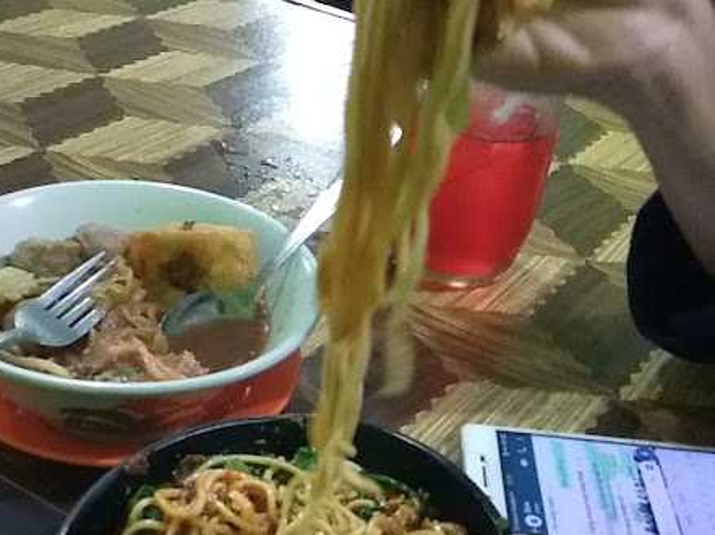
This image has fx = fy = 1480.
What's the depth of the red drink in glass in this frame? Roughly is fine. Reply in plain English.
The image puts the red drink in glass at a depth of 679 millimeters.
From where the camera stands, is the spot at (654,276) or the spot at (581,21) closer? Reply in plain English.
Comparing the spot at (654,276) and the spot at (581,21), the smaller distance from the camera belongs to the spot at (581,21).
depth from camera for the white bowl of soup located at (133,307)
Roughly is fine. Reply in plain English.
The image puts the white bowl of soup located at (133,307) at a depth of 632 millimeters.
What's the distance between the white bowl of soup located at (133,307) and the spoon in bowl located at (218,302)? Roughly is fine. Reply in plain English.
Measured point to point, the white bowl of soup located at (133,307) and the spoon in bowl located at (218,302) are 36 millimeters apart.
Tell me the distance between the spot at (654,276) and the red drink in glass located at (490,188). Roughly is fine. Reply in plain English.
The real-world distance between the spot at (654,276) and the red drink in glass located at (490,188) is approximately 85 millimeters.
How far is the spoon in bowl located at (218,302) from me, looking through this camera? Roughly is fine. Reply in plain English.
The estimated depth of the spoon in bowl located at (218,302) from the camera is 631 millimeters.
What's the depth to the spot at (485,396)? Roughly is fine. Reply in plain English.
Seen from the camera, the spot at (485,396) lies at a depth of 647 millimeters.
